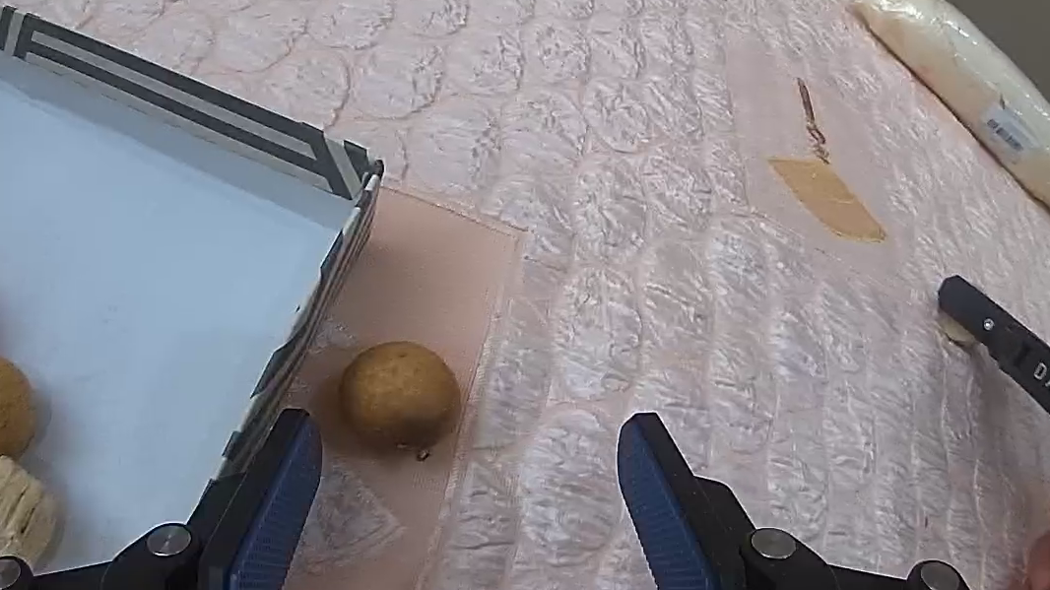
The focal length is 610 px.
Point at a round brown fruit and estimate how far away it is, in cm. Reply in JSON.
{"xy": [395, 390], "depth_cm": 13.1}
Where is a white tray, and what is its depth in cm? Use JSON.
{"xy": [160, 247], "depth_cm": 15.2}
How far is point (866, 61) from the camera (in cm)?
33.1
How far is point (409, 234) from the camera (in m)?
0.176
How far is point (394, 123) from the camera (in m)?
0.195
